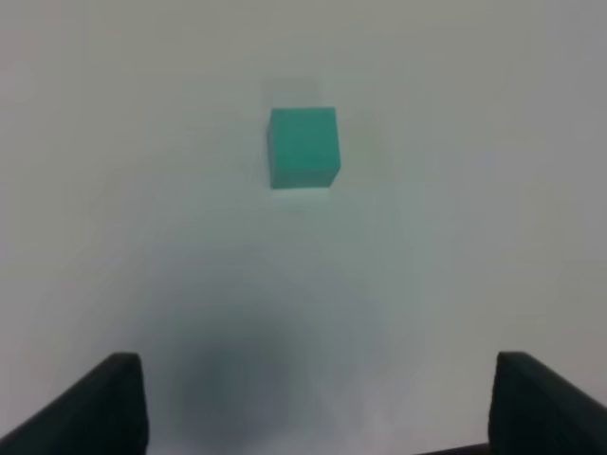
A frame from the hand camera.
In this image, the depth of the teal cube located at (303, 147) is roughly 33.7 centimeters.
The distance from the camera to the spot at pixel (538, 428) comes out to 10.2 centimeters.
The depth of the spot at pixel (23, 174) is 34.3 centimeters.
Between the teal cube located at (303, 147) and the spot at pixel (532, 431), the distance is 25.2 centimeters.
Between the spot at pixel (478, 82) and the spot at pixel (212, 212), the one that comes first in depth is the spot at pixel (212, 212).
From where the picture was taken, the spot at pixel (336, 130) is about 34.3 centimeters away.
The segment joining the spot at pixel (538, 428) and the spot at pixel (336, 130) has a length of 26.0 centimeters.
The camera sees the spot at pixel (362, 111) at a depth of 38.9 centimeters.
